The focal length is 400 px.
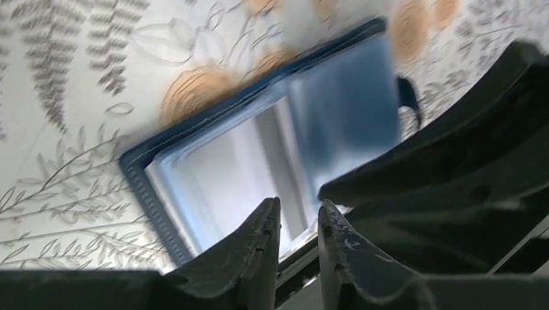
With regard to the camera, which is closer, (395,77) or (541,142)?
(541,142)

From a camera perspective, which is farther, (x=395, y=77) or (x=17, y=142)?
(x=395, y=77)

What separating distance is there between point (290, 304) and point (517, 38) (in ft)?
1.01

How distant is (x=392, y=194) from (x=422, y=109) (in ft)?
0.38

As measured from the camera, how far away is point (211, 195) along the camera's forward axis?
18.4 centimetres

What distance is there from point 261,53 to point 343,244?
11.3cm

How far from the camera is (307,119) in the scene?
0.20m

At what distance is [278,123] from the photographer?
7.39 inches

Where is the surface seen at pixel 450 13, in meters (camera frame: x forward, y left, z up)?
(0.266, -0.122, 0.098)

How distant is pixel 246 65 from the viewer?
180mm

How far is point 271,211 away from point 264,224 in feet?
0.04

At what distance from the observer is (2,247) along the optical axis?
0.14 metres

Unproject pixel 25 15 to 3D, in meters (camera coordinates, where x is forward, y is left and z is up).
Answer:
(0.125, 0.075, 0.042)

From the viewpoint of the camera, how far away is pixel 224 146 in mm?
175

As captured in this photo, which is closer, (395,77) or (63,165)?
(63,165)

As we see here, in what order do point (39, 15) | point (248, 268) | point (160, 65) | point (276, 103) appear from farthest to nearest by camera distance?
point (276, 103)
point (160, 65)
point (39, 15)
point (248, 268)

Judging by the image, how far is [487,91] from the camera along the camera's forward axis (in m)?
0.17

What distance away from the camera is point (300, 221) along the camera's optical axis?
0.737 ft

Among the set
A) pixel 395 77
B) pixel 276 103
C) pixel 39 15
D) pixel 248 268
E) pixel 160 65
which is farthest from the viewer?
pixel 395 77

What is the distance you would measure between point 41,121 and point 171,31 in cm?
5.5

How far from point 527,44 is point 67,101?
179 mm

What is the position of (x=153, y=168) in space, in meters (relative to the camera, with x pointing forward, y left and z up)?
(0.166, 0.049, -0.005)

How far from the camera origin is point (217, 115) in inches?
6.81
